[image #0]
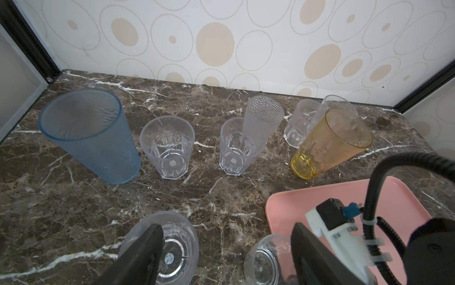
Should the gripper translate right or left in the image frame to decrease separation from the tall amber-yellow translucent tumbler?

right

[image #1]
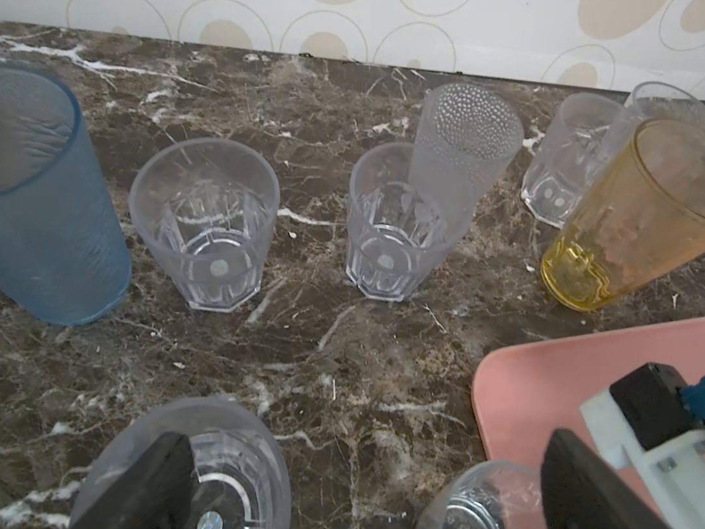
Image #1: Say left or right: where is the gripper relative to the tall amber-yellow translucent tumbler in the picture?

left

